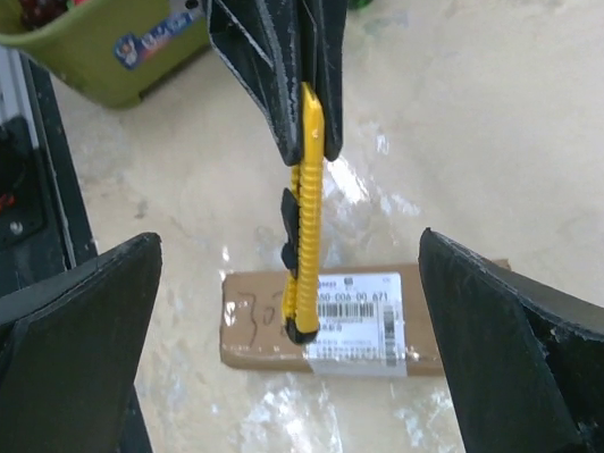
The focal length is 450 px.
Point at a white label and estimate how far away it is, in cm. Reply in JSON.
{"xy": [359, 342], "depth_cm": 34.2}
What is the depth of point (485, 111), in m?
0.465
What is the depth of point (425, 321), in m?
0.335
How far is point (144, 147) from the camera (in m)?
0.567
